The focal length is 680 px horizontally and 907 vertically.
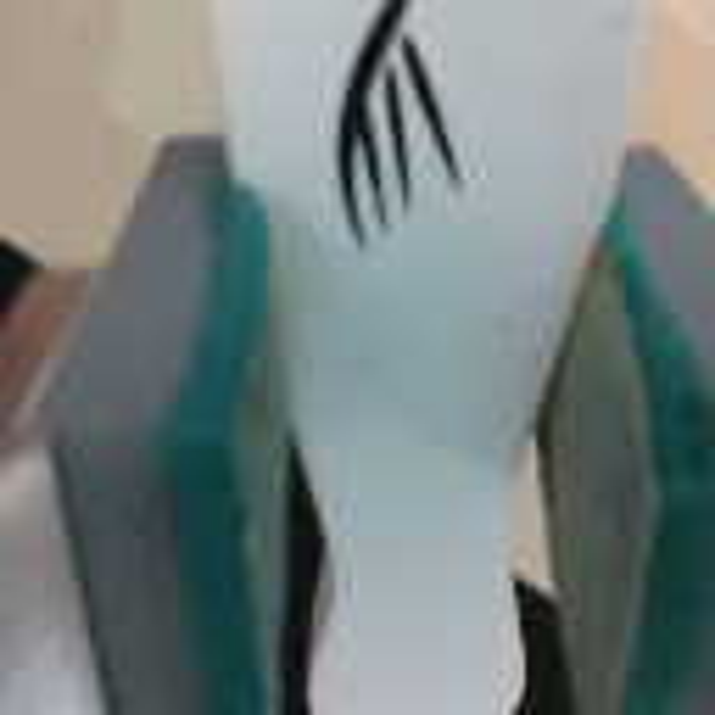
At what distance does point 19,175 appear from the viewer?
21.4cm

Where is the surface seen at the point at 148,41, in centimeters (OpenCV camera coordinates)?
(-6.4, -7.4, 20.9)

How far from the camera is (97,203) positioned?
22.0cm

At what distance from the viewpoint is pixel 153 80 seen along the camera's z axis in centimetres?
21.2

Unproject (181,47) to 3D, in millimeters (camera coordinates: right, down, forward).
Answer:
(-54, -73, 210)

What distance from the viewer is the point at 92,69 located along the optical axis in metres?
0.209

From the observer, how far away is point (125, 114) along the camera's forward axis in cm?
21.4

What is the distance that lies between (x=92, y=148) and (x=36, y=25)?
0.030m

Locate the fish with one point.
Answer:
[421, 365]

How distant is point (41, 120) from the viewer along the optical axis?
0.211 m

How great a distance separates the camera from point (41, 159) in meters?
0.214

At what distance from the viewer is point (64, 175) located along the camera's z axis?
0.216 m
